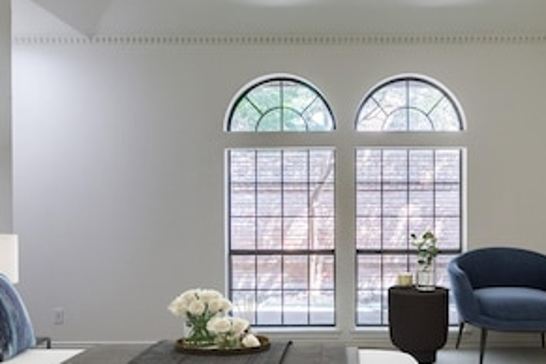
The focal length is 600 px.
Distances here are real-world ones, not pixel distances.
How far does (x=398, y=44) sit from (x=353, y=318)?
2597mm

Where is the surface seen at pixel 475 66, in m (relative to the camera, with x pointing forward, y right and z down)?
(5.41, 1.90, -1.08)

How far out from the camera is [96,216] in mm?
5722

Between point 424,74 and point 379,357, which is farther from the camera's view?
point 424,74

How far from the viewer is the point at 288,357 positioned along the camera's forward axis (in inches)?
106

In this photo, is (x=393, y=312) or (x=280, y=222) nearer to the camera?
(x=393, y=312)

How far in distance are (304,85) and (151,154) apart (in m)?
1.57

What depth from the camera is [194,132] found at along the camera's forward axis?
5667mm

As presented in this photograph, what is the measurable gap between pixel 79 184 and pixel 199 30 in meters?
1.79

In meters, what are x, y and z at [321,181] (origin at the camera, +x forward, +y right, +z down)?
(5.72, 0.49, -0.01)

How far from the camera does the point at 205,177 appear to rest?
5.65m

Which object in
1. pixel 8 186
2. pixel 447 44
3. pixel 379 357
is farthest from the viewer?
pixel 447 44

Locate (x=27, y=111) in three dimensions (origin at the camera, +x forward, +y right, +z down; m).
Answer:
(5.82, -2.22, -0.64)

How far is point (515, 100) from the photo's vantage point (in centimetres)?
536

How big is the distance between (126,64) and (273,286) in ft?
8.15

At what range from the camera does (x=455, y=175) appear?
5.60 m

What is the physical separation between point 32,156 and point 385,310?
359 centimetres

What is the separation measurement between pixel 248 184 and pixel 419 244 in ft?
5.69

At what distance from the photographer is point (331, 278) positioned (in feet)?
18.8

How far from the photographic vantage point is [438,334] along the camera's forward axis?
185 inches

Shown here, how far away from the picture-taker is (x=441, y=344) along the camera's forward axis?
4683 millimetres

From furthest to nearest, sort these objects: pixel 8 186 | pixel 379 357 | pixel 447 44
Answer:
pixel 447 44
pixel 8 186
pixel 379 357

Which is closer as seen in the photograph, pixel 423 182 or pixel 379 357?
pixel 379 357
